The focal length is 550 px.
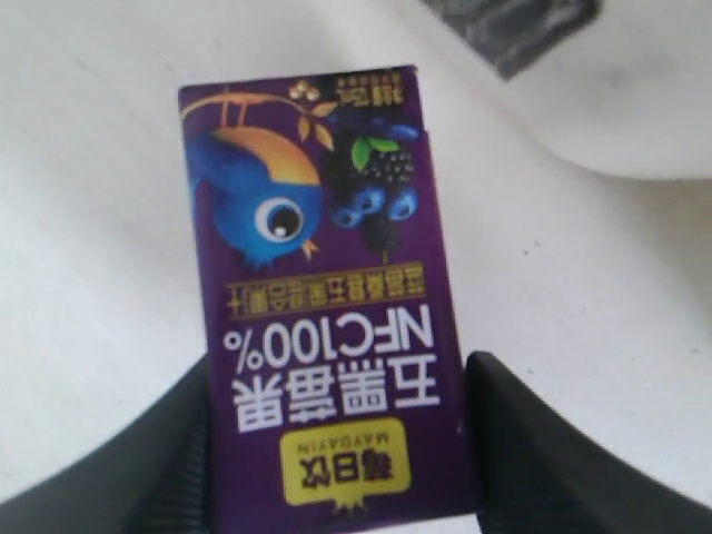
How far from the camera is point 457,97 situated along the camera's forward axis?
0.452ft

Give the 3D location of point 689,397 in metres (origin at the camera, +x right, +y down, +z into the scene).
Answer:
(0.084, 0.038, 0.139)

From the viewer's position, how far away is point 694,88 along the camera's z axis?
0.222 feet

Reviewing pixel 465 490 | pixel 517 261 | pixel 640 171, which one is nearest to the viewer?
pixel 465 490

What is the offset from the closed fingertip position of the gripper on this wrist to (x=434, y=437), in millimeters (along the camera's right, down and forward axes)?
(11, -7, -50)

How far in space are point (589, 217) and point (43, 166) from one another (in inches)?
5.59

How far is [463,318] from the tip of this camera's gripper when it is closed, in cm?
3.8

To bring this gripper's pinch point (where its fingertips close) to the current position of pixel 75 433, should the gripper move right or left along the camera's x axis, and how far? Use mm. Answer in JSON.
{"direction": "left", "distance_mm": 75}

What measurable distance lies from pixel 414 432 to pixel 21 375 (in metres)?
0.127

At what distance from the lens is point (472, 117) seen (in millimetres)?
138

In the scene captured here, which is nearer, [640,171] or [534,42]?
[534,42]

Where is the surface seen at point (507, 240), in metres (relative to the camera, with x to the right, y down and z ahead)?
(0.039, -0.001, 0.140)

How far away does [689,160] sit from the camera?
0.316 ft

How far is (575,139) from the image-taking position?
0.118 metres

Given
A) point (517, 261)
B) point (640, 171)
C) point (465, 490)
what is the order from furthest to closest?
1. point (517, 261)
2. point (640, 171)
3. point (465, 490)

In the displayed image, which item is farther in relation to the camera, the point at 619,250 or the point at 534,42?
the point at 619,250

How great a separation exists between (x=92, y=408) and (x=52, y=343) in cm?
2.1

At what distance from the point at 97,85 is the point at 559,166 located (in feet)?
0.396

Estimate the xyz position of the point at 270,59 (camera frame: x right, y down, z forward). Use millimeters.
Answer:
(-21, -47, 141)

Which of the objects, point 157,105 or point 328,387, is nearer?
point 328,387

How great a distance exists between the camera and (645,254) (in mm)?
138

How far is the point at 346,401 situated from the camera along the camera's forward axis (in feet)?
0.228

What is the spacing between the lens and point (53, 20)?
0.474 feet

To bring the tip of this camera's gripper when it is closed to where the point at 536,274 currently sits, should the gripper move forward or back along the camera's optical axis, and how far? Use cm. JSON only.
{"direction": "forward", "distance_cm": 1.9}

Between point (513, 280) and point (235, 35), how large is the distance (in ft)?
0.312

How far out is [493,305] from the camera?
0.462 ft
